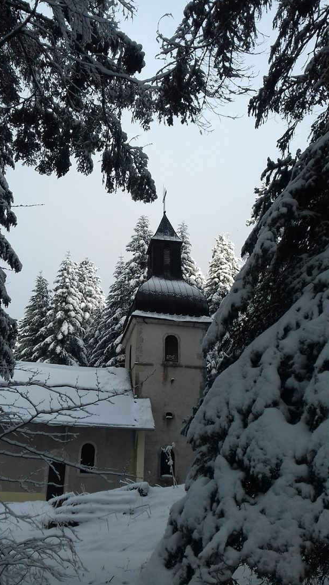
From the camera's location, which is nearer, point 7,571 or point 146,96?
point 7,571

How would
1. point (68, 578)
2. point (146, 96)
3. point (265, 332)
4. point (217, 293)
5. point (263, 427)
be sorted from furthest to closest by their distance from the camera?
point (217, 293), point (146, 96), point (68, 578), point (265, 332), point (263, 427)

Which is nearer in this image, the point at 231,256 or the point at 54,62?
the point at 54,62

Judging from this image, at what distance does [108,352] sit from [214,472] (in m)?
21.0

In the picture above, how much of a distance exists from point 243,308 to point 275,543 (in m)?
1.77

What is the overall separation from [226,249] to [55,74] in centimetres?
2293

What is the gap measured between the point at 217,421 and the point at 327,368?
97 cm

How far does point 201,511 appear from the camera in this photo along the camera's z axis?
3.34 m

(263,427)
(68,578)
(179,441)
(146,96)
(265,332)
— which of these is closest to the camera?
(263,427)

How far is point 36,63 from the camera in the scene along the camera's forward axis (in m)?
5.86

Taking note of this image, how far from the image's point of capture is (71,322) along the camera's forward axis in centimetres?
2720

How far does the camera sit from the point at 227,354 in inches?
185

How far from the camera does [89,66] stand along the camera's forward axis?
18.4 feet

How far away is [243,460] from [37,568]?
348 centimetres

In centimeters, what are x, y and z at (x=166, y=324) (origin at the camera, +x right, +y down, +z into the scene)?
(7, 127, 1871)

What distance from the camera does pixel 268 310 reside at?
4.31 meters

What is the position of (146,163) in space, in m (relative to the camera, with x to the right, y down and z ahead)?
(-0.24, -1.76, 6.43)

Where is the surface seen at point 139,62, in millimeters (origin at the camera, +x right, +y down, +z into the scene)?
(-315, -2925, 5999)

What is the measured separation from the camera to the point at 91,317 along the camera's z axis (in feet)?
109

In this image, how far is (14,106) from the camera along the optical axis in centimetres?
611

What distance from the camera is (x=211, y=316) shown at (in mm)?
19857

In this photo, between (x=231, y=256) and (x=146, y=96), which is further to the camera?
(x=231, y=256)

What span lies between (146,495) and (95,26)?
24.6 feet
